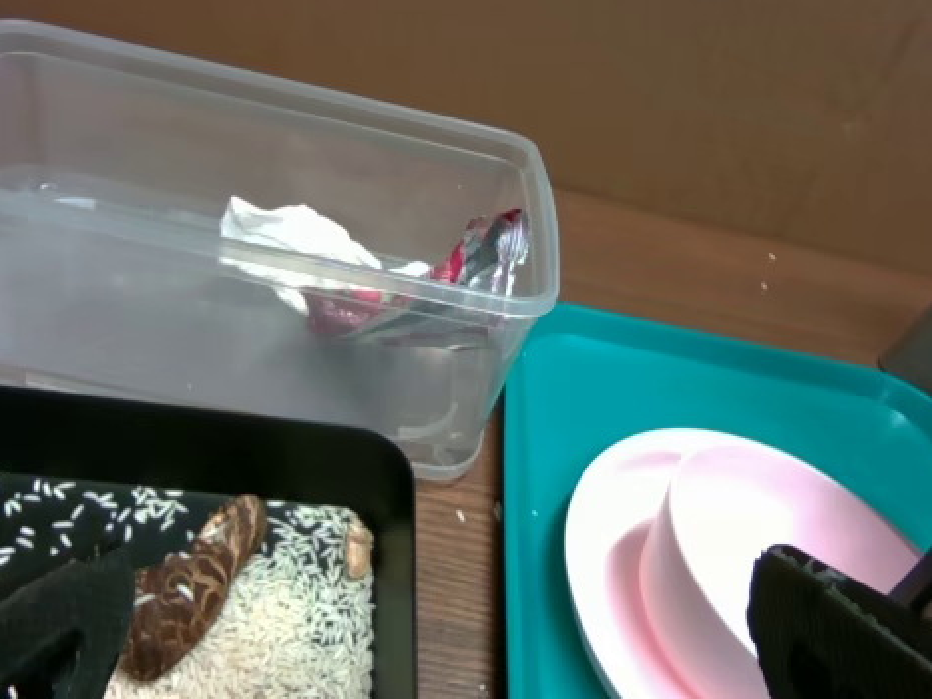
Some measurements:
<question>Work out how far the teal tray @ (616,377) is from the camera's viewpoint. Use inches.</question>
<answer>The teal tray @ (616,377) is at a depth of 15.5 in.</answer>
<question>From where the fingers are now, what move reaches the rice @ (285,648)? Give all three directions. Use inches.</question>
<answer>For the jaws to reach the rice @ (285,648), they need to travel 2.2 in to the left, 4.8 in down and 3.3 in forward.</answer>
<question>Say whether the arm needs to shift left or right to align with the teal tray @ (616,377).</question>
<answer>To reach the teal tray @ (616,377), the hand has to go right.</answer>
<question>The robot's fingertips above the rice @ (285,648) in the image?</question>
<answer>Yes.</answer>
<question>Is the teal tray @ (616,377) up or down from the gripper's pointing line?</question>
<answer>In the end effector's frame, pointing straight at the teal tray @ (616,377) requires the gripper to move down.</answer>
